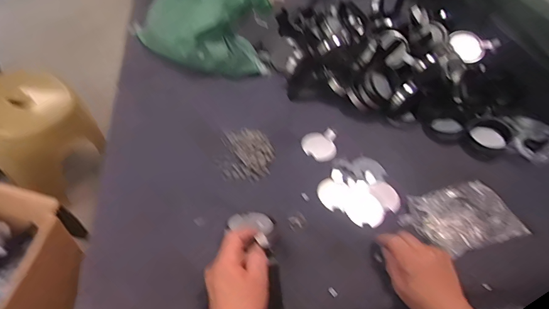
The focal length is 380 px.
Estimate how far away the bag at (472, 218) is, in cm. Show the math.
Opposite edges: (397, 220), (530, 233)
Physical size ≈ 20.4 cm
Size in the image = √((530 − 397)² + (233 − 220)²) = 134 px
Depth = focal length × physical size / size in the image = 380 × 20.4 / 134 = 57.9 cm
